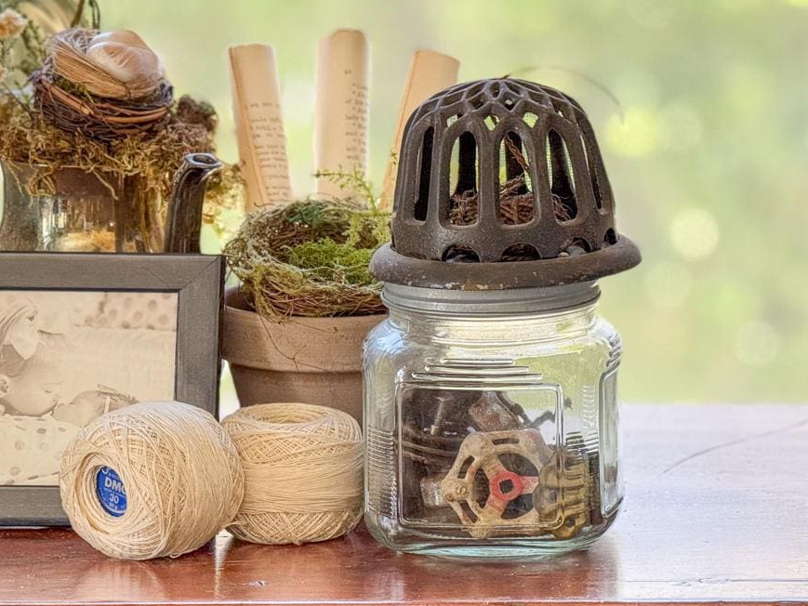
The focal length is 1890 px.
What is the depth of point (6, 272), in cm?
88.0
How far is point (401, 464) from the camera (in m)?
0.809
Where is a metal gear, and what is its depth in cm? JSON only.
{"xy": [496, 482], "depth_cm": 79.4}
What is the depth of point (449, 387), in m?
0.802
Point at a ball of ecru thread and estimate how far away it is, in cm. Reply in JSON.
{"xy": [152, 480], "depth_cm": 79.1}
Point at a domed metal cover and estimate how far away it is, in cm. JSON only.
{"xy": [501, 193], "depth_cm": 82.5}
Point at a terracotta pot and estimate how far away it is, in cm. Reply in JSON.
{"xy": [296, 356], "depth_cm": 89.8}
